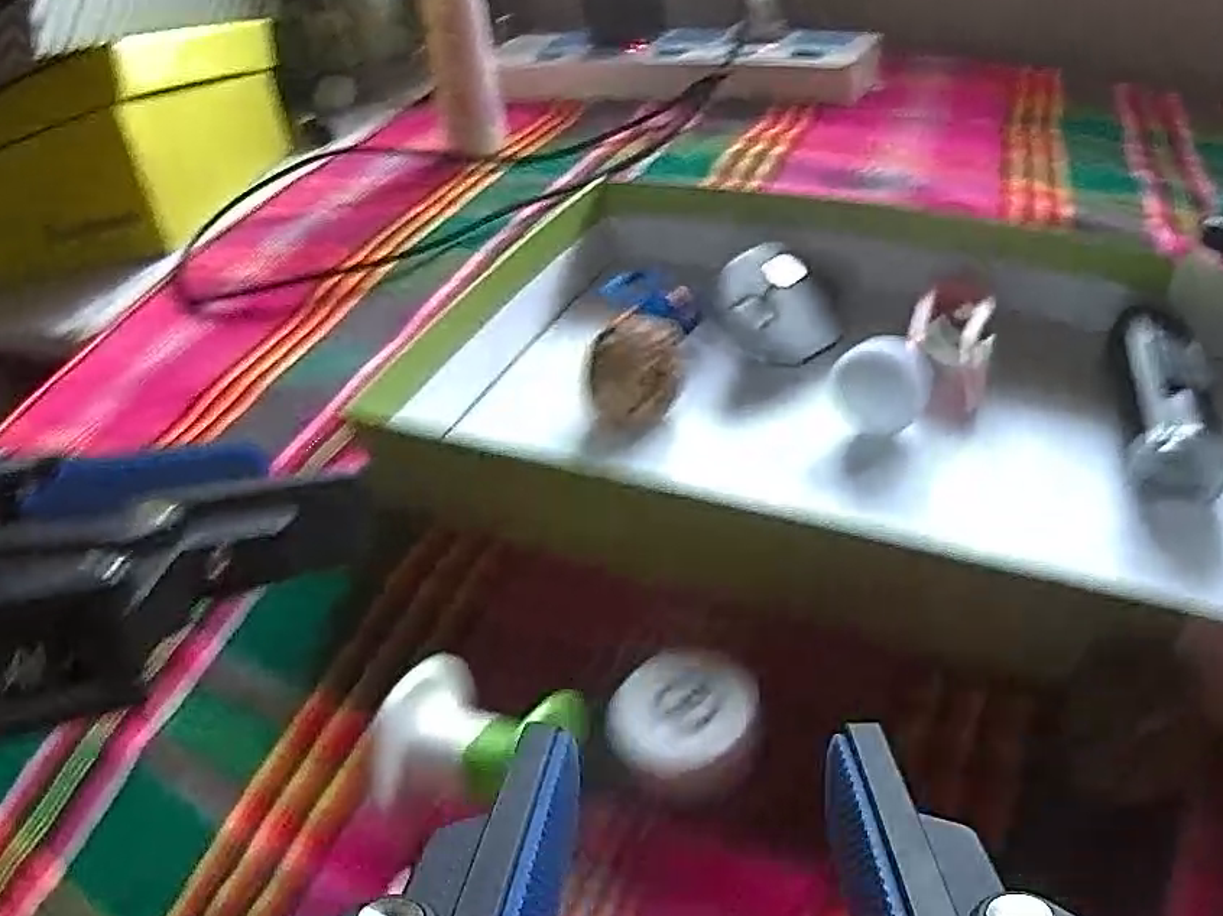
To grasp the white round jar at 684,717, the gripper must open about 3.0 centimeters.
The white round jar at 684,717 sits 16.6 centimeters from the camera.
